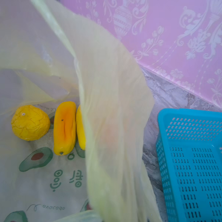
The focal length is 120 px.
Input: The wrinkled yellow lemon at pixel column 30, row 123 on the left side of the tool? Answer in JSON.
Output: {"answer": true}
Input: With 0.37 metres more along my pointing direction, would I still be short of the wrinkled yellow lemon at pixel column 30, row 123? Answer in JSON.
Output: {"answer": false}
